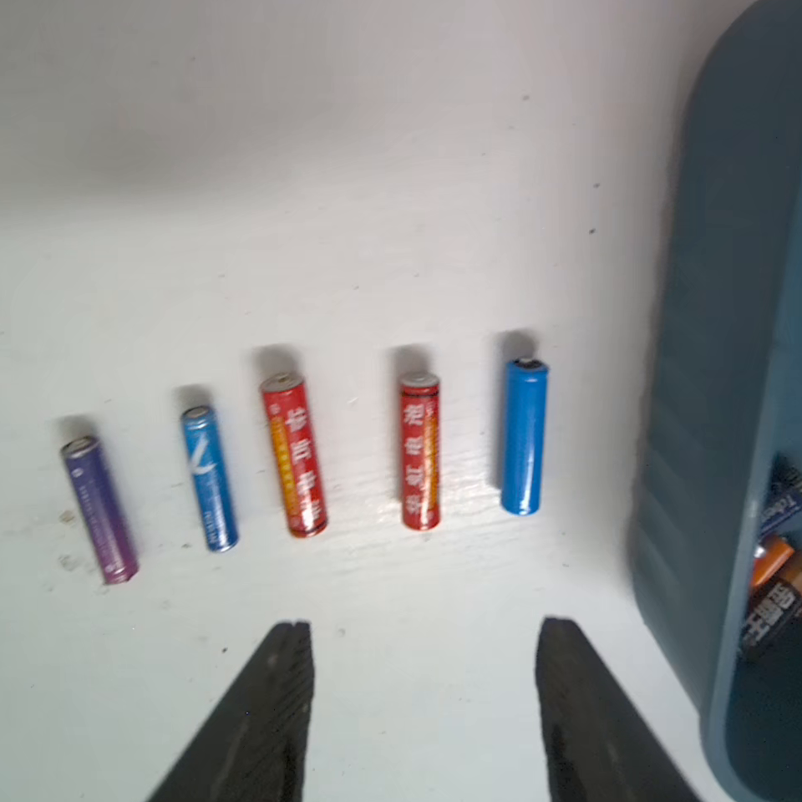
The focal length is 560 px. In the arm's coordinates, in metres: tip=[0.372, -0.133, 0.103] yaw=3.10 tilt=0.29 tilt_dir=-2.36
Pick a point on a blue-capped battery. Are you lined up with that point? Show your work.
Blue-capped battery: at (207, 467)
Where the gripper would land: (376, 420)
Error right in the image ≈ -0.051 m
Error up in the image ≈ -0.005 m
Image right, in the arm's axes = (cos(yaw), sin(yaw)) = (cos(3.10), sin(3.10)) = (-0.999, 0.042)
Image up, in the arm's axes = (-sin(yaw), cos(yaw)) = (-0.042, -0.999)
Move = error right · image right + error up · image up = -0.051 · (-0.999, 0.042) + (-0.005) · (-0.042, -0.999) = (0.051, 0.003) m
Target = tip + move = (0.372, -0.133) + (0.051, 0.003) = (0.423, -0.130) m
Distance to move = √(0.051² + 0.003²) = 0.051 m
Lined up (within 0.02 m)? 0.051 ≥ 0.02, so no
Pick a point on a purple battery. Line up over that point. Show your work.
Purple battery: at (84, 453)
Where the gripper would land: (376, 420)
Error right in the image ≈ -0.083 m
Error up in the image ≈ 0.003 m
Image right, in the arm's axes = (cos(yaw), sin(yaw)) = (cos(3.10), sin(3.10)) = (-0.999, 0.042)
Image up, in the arm's axes = (-sin(yaw), cos(yaw)) = (-0.042, -0.999)
Move = error right · image right + error up · image up = -0.083 · (-0.999, 0.042) + 0.003 · (-0.042, -0.999) = (0.083, -0.006) m
Target = tip + move = (0.372, -0.133) + (0.083, -0.006) = (0.455, -0.139) m
Distance to move = √(0.083² + (-0.006)²) = 0.083 m
Lined up before the move (within 0.02 m)? 0.083 ≥ 0.02, so no
